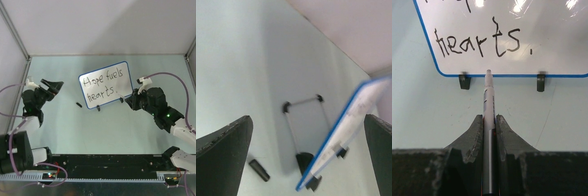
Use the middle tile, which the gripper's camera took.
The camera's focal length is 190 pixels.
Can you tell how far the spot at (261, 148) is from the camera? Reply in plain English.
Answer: Its depth is about 31.2 centimetres.
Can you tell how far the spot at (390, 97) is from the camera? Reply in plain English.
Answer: Its depth is about 91.2 centimetres.
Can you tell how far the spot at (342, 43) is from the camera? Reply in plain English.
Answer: Its depth is about 71.5 centimetres.
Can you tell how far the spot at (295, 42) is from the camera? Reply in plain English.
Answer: Its depth is about 48.3 centimetres.
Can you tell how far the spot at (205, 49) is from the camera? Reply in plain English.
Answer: Its depth is about 28.3 centimetres.
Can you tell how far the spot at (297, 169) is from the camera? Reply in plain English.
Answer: Its depth is about 36.4 centimetres.
